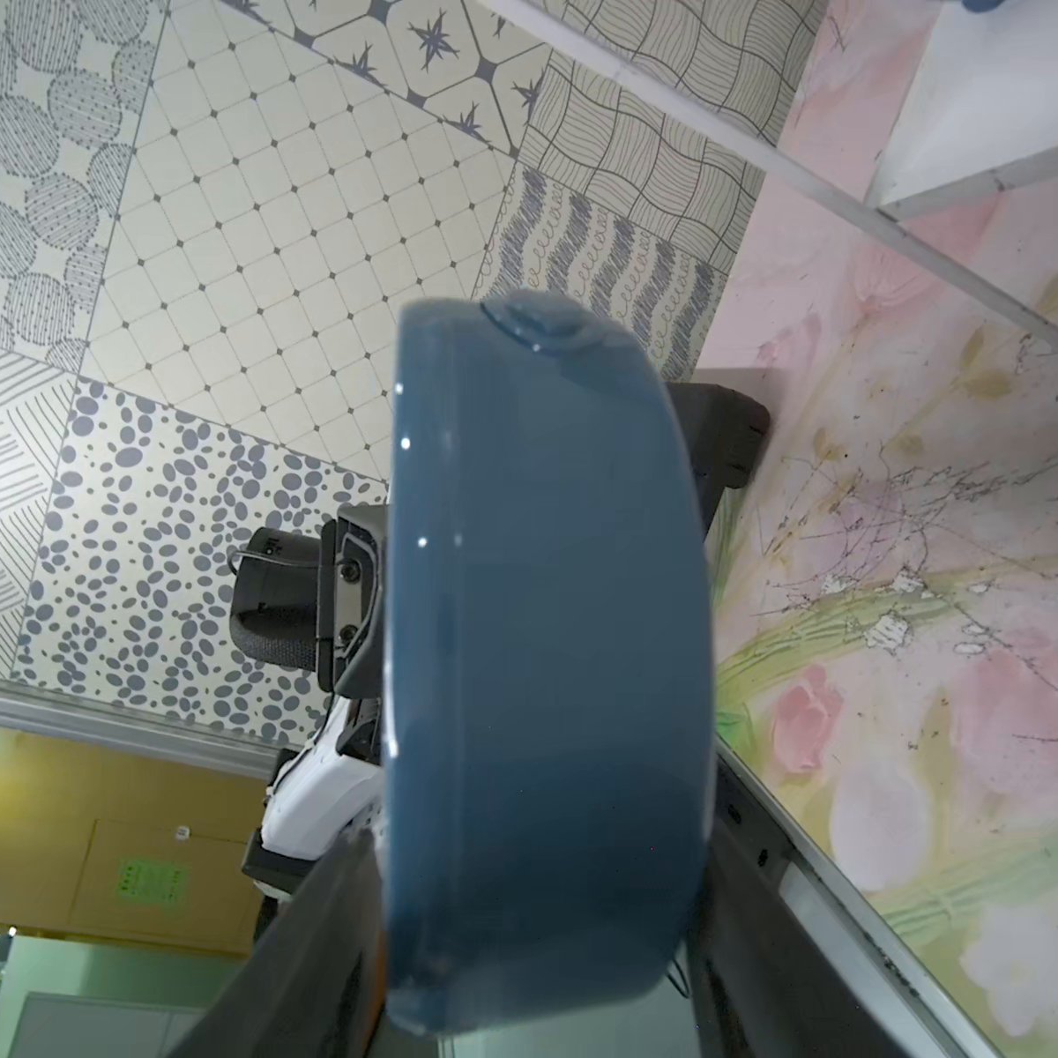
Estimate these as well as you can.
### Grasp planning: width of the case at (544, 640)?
Looks like 0.042 m.

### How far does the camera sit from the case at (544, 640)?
0.073 m from the camera.

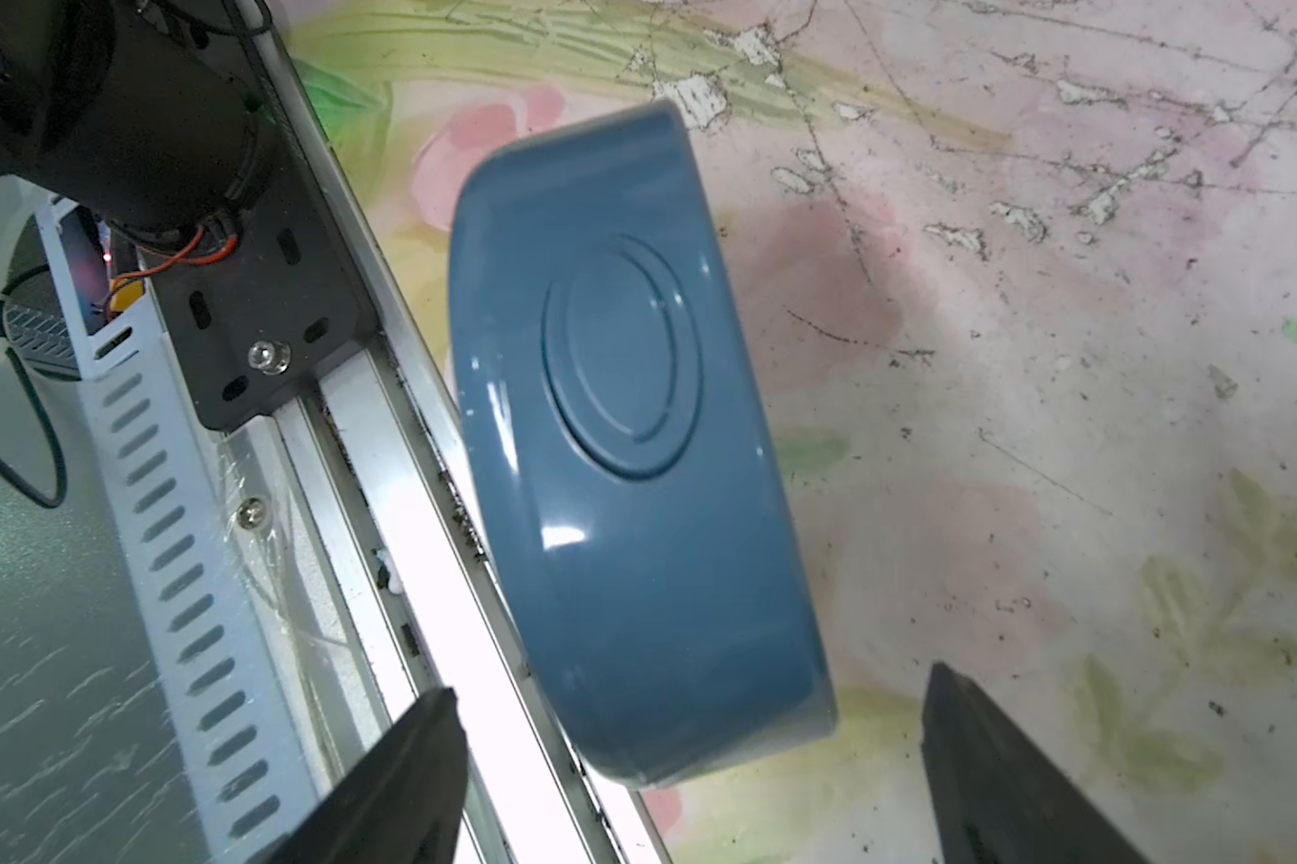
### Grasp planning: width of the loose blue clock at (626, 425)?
Looks like 0.039 m.

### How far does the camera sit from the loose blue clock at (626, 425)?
0.081 m from the camera.

